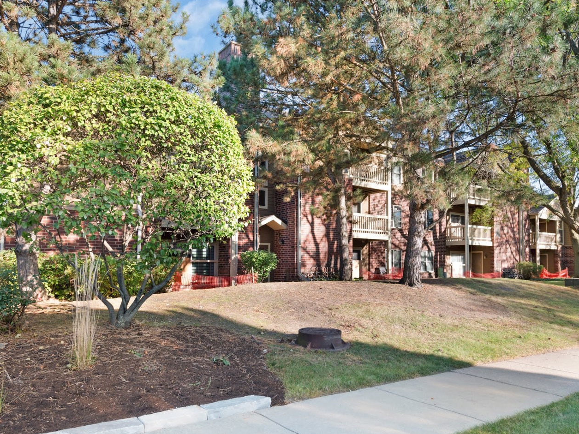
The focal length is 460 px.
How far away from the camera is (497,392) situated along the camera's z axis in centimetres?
607

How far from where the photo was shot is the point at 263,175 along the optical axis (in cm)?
1547

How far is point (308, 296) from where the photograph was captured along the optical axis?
39.4 ft

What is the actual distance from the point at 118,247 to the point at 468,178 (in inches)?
438

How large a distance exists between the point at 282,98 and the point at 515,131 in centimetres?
726

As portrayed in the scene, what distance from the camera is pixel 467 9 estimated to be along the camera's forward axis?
10519 millimetres

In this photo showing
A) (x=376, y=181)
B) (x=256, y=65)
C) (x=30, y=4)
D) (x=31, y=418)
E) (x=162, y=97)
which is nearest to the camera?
(x=31, y=418)

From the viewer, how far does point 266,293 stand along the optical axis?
1226 centimetres

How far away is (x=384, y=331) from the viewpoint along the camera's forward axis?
9371 mm

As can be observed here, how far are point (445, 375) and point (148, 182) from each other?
5.39 meters

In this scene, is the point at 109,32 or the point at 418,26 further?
the point at 109,32

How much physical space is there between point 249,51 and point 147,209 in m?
8.30

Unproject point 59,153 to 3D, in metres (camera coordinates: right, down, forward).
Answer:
(-3.29, -0.91, 6.86)

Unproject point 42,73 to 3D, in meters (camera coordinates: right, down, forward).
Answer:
(-5.14, -3.00, 9.94)

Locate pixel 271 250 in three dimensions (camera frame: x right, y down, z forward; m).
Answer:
(-0.82, 1.57, 21.79)

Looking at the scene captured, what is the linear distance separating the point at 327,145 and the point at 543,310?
8134mm

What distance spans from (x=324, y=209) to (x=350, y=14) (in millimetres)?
7153

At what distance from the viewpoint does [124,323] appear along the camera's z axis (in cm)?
781

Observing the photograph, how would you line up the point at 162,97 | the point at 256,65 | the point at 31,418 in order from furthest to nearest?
1. the point at 256,65
2. the point at 162,97
3. the point at 31,418

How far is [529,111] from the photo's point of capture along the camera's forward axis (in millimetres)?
10950

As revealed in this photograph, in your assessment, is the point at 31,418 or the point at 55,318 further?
the point at 55,318

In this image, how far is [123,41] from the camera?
1303cm

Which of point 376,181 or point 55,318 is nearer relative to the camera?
point 55,318
